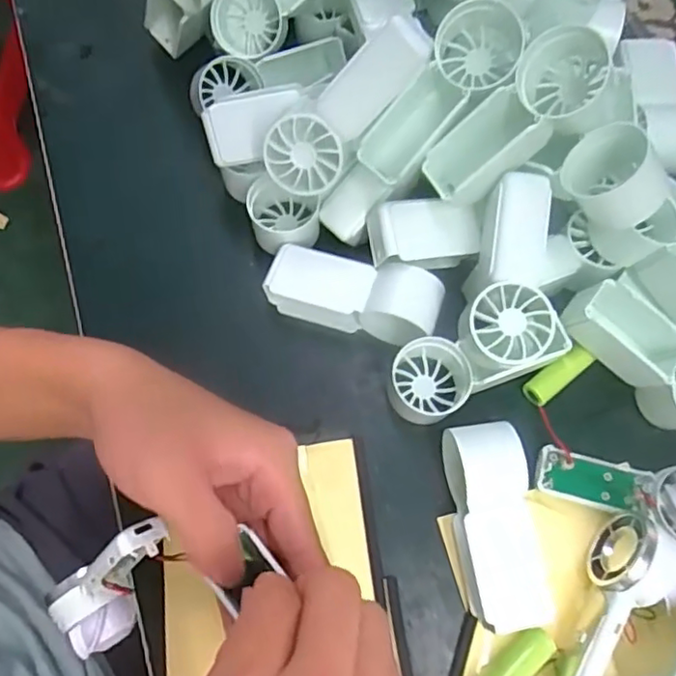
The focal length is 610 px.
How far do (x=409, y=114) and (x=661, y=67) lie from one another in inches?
7.11

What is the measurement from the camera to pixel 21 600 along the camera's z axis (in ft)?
1.33

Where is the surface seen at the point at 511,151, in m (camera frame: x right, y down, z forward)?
(0.082, -0.089, 0.290)

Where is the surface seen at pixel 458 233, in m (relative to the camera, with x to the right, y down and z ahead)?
(0.064, -0.056, 0.326)

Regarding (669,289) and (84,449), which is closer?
(669,289)

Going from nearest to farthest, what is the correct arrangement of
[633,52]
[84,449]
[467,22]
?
[467,22] < [633,52] < [84,449]

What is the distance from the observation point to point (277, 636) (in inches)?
7.97

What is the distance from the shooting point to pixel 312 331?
35.0 cm

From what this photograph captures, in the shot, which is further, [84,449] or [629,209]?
[84,449]

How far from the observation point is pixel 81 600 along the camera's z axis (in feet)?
0.95

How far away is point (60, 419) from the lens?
0.933ft

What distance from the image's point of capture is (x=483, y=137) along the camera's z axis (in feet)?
1.00

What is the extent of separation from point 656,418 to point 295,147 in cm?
23.6

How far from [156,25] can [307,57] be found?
106mm

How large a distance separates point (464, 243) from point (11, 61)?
3.166 ft

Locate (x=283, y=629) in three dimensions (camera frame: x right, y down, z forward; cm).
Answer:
(-1.8, 9.8, 20.6)

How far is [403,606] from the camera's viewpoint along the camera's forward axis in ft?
0.99

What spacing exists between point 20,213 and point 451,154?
111.8 cm

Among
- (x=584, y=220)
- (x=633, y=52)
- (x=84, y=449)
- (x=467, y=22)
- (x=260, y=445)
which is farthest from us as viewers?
(x=84, y=449)

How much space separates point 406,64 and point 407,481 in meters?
0.20

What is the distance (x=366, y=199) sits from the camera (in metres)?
0.34

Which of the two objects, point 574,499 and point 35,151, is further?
point 35,151

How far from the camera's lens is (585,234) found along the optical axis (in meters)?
0.33
